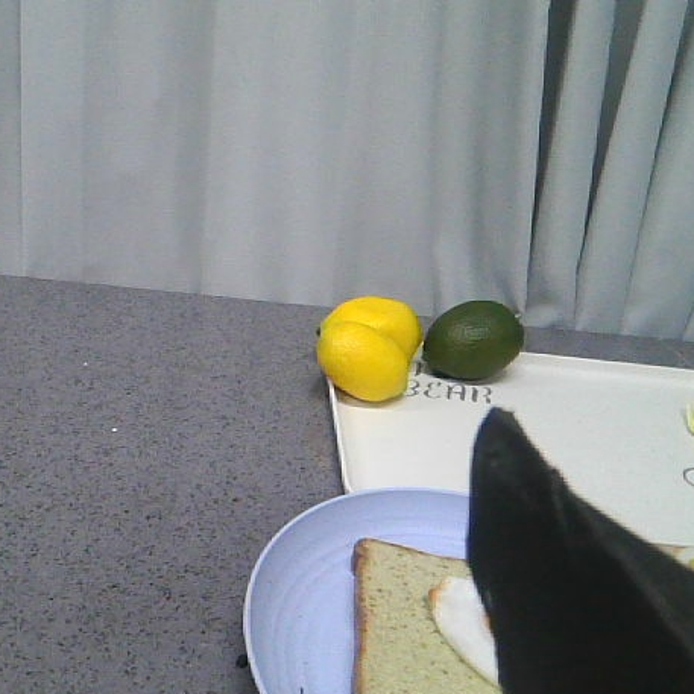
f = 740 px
To push the lemon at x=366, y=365 away from the green lime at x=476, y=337, which side of the lemon does my hand go on, right or left, from the camera's view?
[a] left [b] right
b
Quick one: tapping the lemon to move it farther from the green lime. left or right side, as seen in the image?
[a] left [b] right
b
